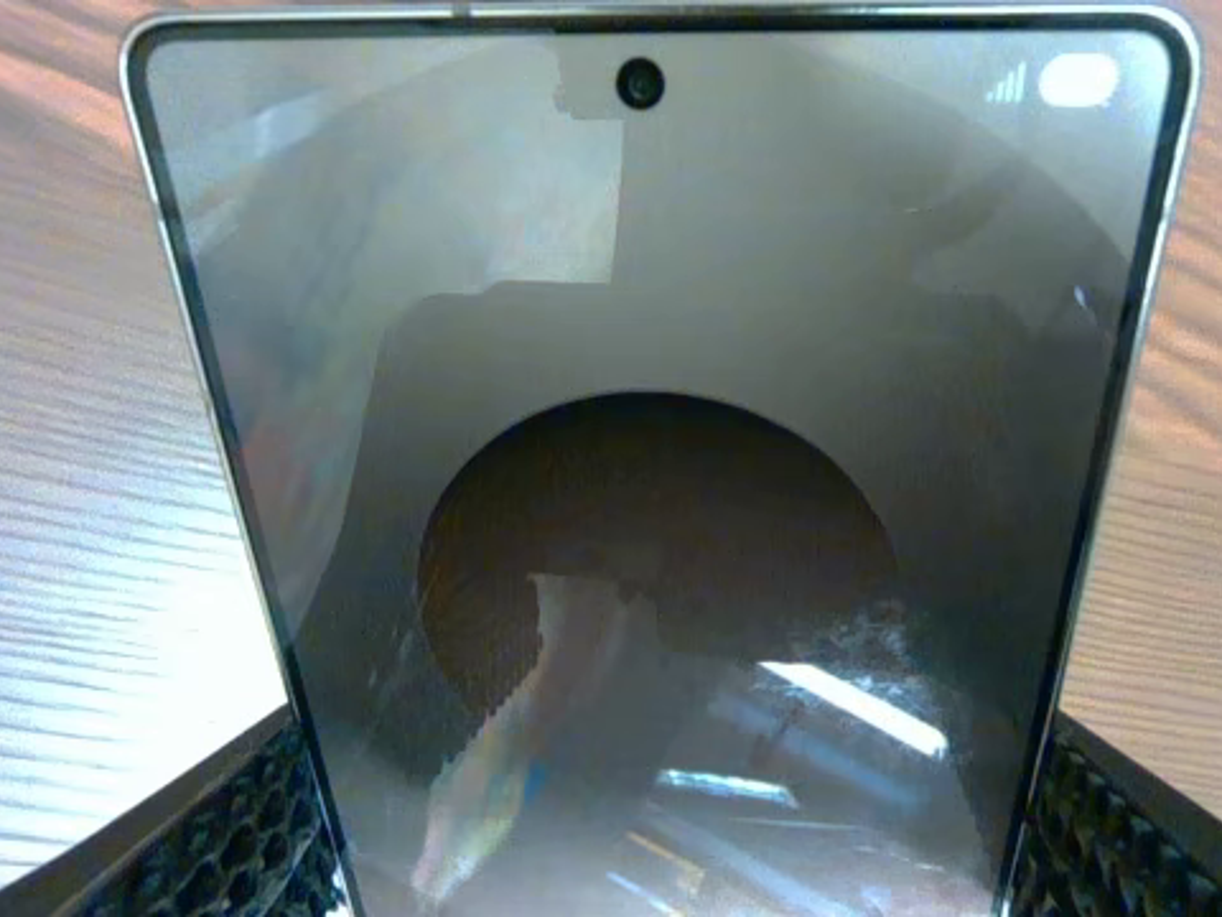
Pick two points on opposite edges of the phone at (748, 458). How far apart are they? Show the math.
Physical span ≈ 7.9 cm
Edge pixels: (224, 461), (1107, 457)
Apparent span = sqrt((1107 - 224)^2 + (461 - 457)^2) = 883 px
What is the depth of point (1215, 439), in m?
0.29
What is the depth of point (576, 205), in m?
0.07
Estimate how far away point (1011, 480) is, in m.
0.07
